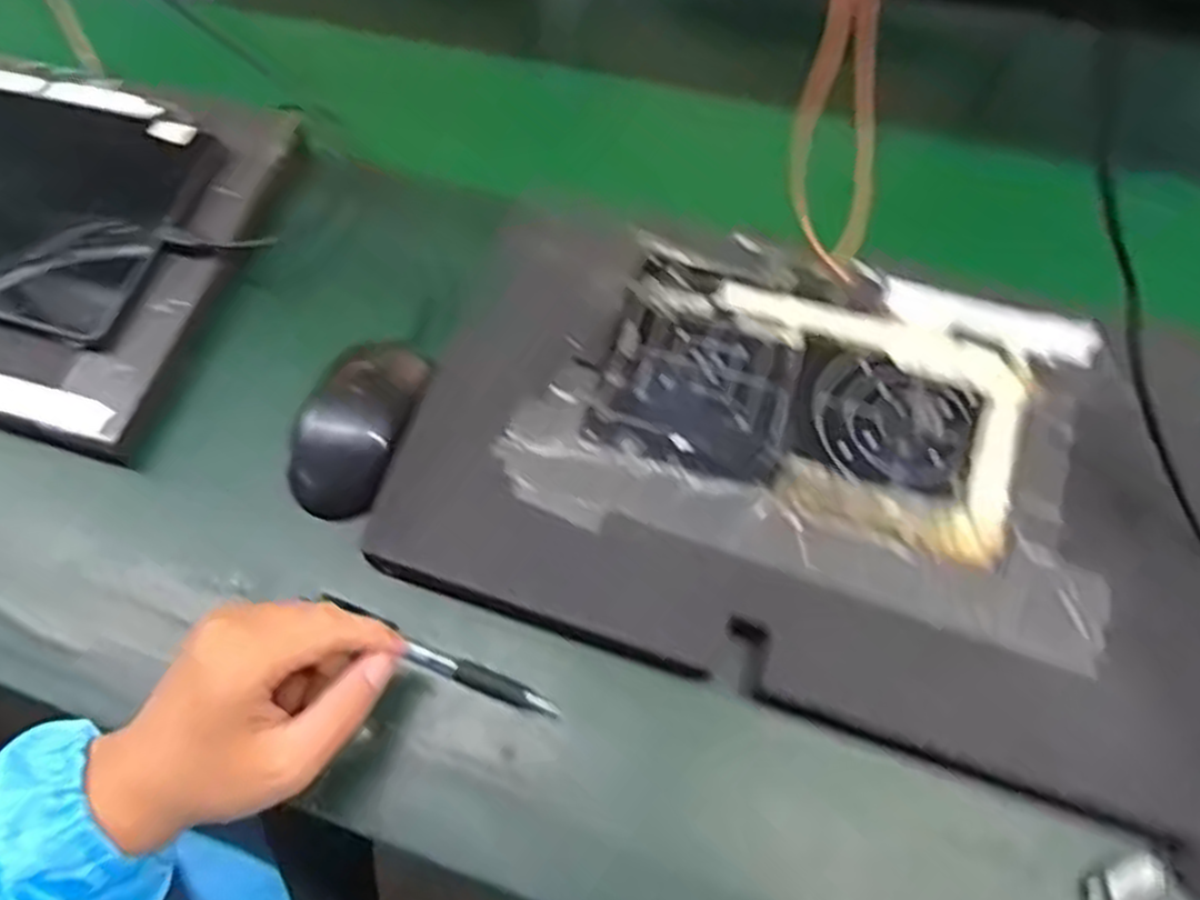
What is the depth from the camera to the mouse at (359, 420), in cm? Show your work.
Opposite edges: (395, 342), (312, 516)
Real size across the view ≈ 10.9 cm
Apparent size = √((395 − 312)² + (516 − 342)²) = 193 px
Focal length ≈ 880 px
Depth = focal length × real size / apparent size = 880 × 10.9 / 193 = 49.7 cm
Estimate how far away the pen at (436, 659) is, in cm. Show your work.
Opposite edges: (318, 599), (560, 714)
Real size across the view ≈ 13.1 cm
Apparent size = √((560 − 318)² + (714 − 599)²) = 268 px
Depth = focal length × real size / apparent size = 880 × 13.1 / 268 = 43.0 cm
